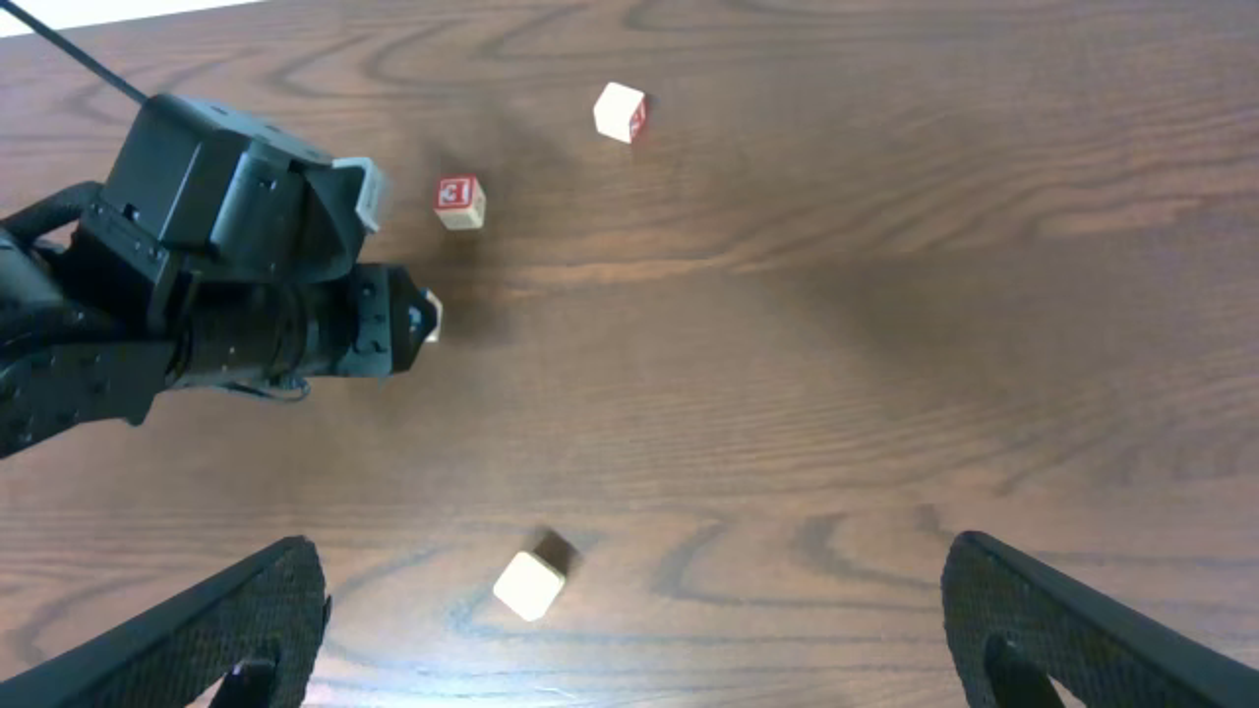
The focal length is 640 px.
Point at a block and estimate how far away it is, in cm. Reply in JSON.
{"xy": [622, 101], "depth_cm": 49.7}
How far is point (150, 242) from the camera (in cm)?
24.3
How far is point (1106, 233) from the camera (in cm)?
45.9
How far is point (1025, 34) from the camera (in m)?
0.522
